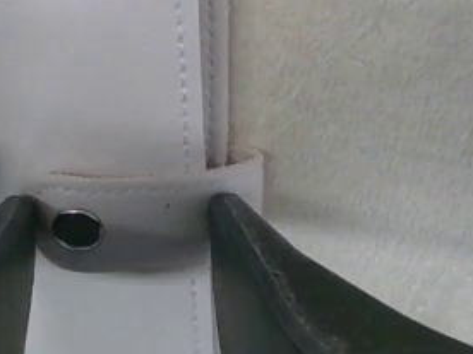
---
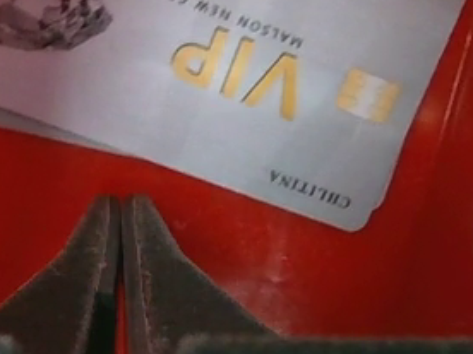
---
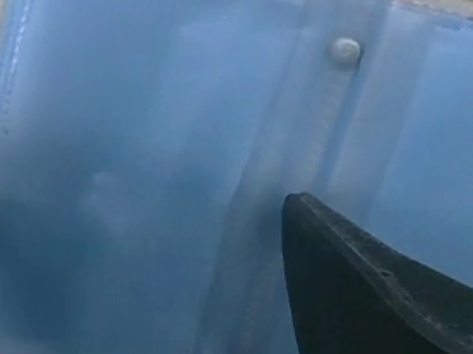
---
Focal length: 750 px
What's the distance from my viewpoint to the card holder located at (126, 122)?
About 155 millimetres.
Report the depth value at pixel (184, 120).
About 156 millimetres.
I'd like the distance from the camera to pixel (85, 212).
About 160 millimetres.
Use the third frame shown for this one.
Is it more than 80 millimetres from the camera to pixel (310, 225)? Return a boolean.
True
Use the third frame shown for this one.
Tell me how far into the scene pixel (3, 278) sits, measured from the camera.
About 162 millimetres.
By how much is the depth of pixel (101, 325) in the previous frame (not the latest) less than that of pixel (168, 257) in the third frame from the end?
75 millimetres.
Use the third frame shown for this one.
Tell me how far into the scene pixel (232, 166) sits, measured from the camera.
About 159 millimetres.
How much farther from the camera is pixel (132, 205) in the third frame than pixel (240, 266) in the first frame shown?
47 millimetres.
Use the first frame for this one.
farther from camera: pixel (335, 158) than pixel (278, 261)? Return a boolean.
True
